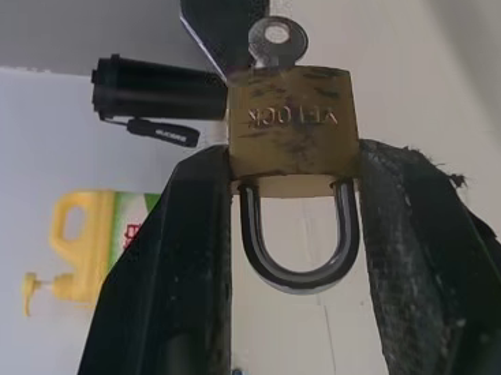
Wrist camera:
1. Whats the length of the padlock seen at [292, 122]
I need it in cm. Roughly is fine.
6 cm
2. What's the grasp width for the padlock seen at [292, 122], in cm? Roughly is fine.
2 cm
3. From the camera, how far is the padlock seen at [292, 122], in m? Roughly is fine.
0.10 m
